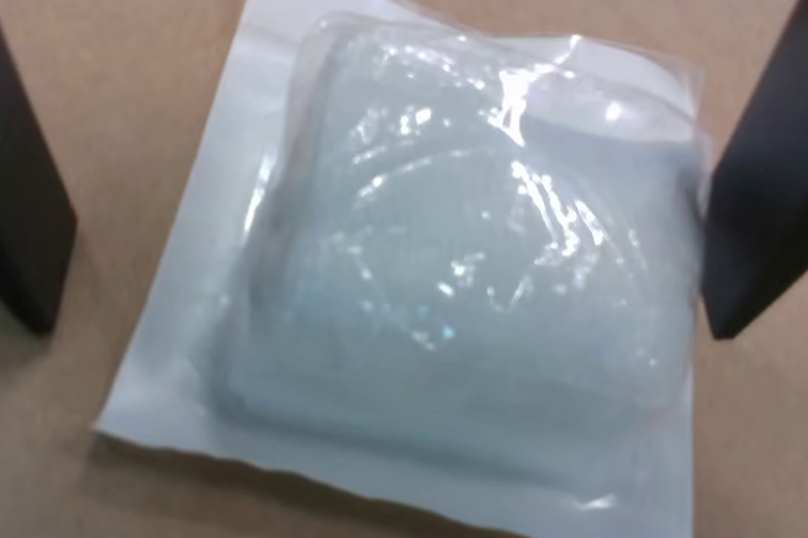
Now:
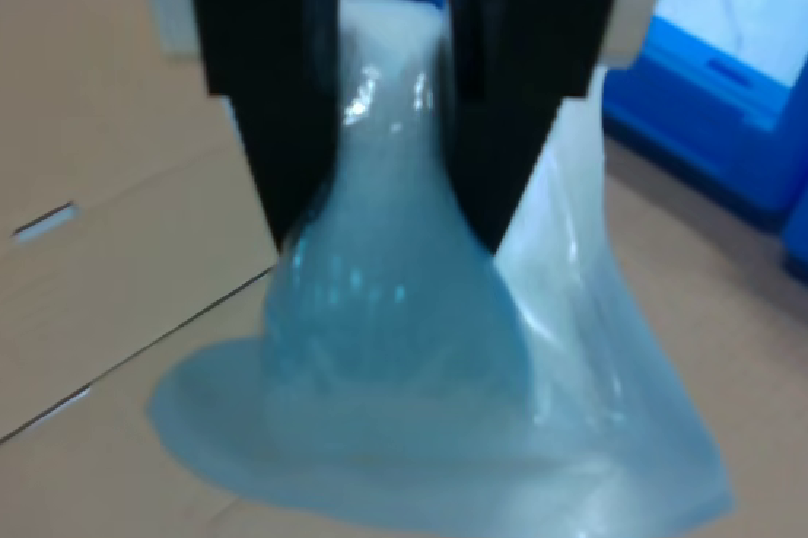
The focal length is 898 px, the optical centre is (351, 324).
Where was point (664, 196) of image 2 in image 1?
out of view
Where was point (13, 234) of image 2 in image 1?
out of view
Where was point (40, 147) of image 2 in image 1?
out of view
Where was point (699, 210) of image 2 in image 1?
out of view
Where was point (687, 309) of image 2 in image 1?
out of view
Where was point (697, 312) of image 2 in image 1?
out of view
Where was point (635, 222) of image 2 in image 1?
out of view
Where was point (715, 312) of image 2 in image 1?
out of view
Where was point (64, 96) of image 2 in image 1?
out of view
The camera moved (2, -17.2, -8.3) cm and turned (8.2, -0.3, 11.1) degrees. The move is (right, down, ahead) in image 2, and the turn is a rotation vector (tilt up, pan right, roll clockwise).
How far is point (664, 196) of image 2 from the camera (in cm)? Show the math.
Same point in image 1: out of view, so can't triangulate
Estimated depth ≈ 41.0 cm
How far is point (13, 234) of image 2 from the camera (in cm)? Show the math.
Same point in image 1: out of view, so can't triangulate
Estimated depth ≈ 38.3 cm
